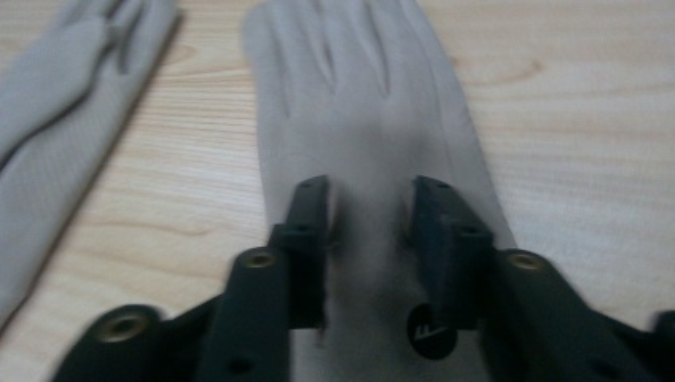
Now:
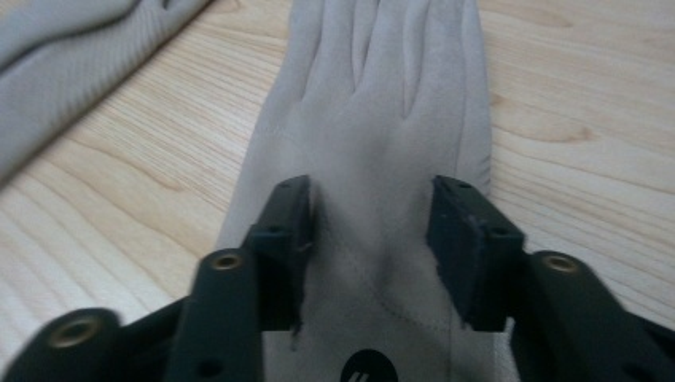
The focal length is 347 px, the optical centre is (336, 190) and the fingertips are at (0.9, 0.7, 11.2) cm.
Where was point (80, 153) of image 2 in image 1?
[96, 233]
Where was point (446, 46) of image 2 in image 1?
[398, 28]
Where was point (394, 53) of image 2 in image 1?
[354, 48]
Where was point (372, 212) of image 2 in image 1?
[388, 192]
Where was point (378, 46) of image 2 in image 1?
[338, 47]
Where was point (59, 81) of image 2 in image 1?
[50, 174]
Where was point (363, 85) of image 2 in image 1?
[340, 83]
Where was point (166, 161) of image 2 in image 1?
[181, 212]
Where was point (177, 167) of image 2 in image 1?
[194, 214]
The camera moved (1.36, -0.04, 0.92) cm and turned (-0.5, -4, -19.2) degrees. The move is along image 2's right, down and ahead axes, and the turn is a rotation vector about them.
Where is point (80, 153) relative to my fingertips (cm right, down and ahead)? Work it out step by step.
Match in image 1: (96, 233)
Lens distortion: small
Without the rotation = (96, 233) rotated by (0.5, 4, 19.2) degrees = (130, 154)
Parallax in x = 130 − 80 = 50 px
Pixels from centre = 130 − 336 = -206 px
Depth = (focal length × move right − pixels from centre × move ahead) ÷ parallax = (347 × 1.36 − (-206) × 0.92) ÷ 50 = (471.92 − (-189.52)) ÷ 50 = 661.44 ÷ 50 = 13.2 cm
Right of the camera ≈ -9.9 cm
Down from the camera ≈ -1.4 cm
Offset = (right, down, depth) − fingertips = (-9.9, -1.4, 13.2) − (0.9, 0.7, 11.2) = (-10.8, -2.1, 2.0) cm
Would closing now pinch that exact spot? no
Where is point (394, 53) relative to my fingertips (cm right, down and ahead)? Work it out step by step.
Match in image 1: (354, 48)
Lens distortion: small
Without the rotation = (354, 48) rotated by (0.5, 4, 19.2) degrees = (425, 61)
Parallax in x = 425 − 394 = 31 px
Pixels from centre = 425 − 336 = 89 px
Depth = (focal length × move right − pixels from centre × move ahead) ÷ parallax = (347 × 1.36 − 89 × 0.92) ÷ 31 = (471.92 − 81.88) ÷ 31 = 390.04 ÷ 31 = 12.6 cm
Right of the camera = (x − centre x) × depth ÷ focal length = (394 − 336) × 12.6 ÷ 347 = 2.1 cm
Down from the camera = (y − centre y) × depth ÷ focal length = (53 − 190) × 12.6 ÷ 347 = -5.0 cm
Offset = (right, down, depth) − fingertips = (2.1, -5.0, 12.6) − (0.9, 0.7, 11.2) = (1.2, -5.7, 1.4) cm
Would closing now pinch that exact spot? no
